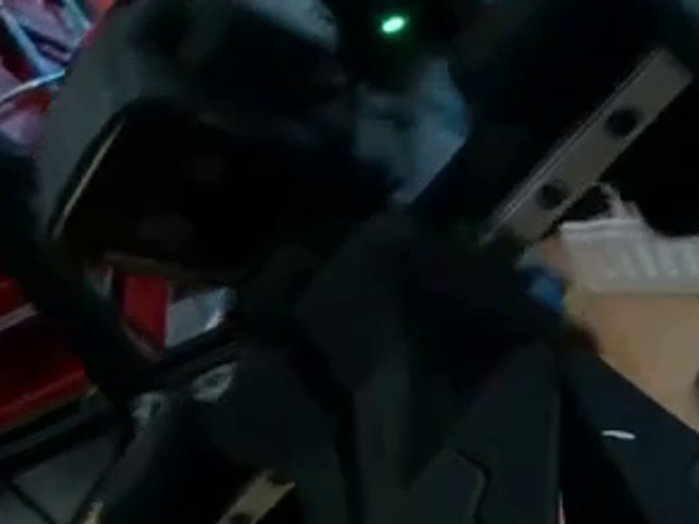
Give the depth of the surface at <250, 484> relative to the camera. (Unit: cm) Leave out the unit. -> 20.9
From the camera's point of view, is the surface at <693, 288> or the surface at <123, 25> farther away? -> surface at <693, 288>
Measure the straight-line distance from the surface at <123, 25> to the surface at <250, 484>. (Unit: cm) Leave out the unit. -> 11.6
